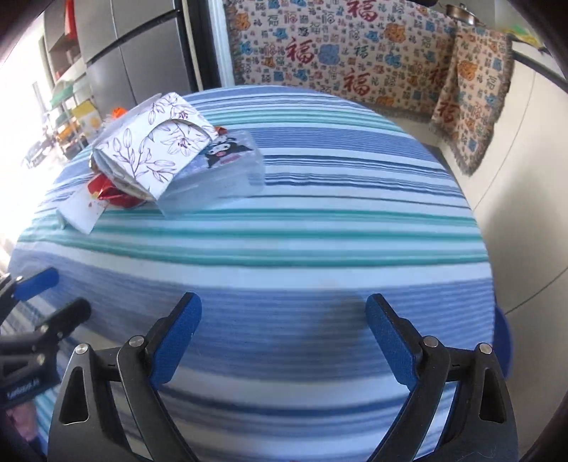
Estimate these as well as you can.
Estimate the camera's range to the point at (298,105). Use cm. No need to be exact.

27 centimeters

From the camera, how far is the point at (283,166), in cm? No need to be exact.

18 centimeters

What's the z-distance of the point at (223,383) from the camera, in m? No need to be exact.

0.08 meters

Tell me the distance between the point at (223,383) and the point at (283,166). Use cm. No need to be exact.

16 centimeters

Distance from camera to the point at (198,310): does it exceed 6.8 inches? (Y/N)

N

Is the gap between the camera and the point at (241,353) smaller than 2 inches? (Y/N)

N

